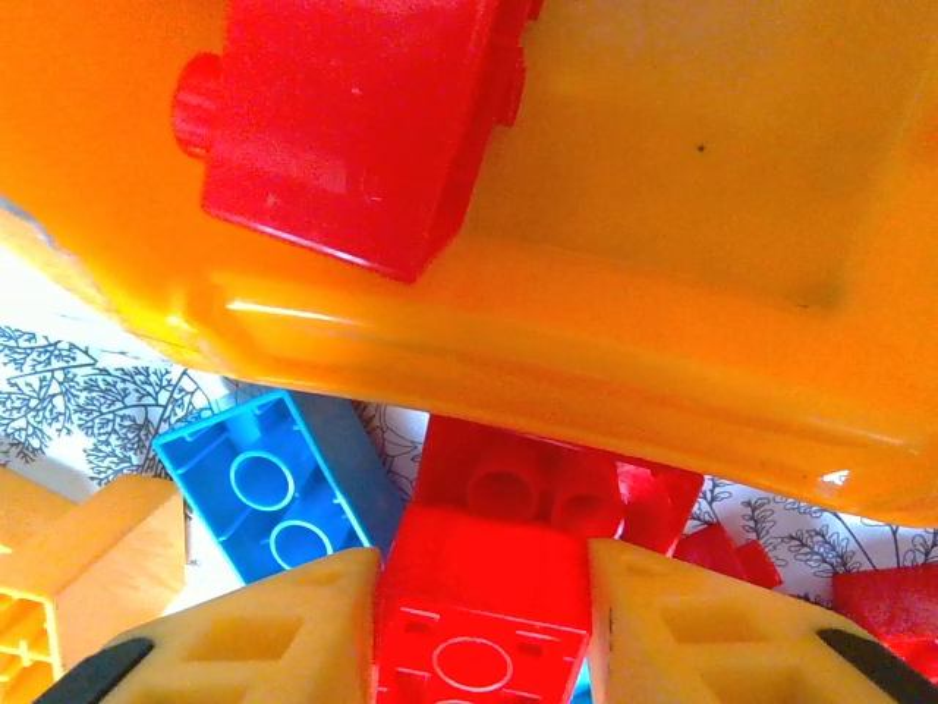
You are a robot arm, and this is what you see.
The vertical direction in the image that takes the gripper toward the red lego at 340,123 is up.
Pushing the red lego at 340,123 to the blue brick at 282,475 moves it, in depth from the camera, farther
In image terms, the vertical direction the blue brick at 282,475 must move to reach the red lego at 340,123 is up.
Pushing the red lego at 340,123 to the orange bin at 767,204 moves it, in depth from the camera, farther
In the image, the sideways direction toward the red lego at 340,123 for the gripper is left.
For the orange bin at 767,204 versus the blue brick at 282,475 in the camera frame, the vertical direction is up.
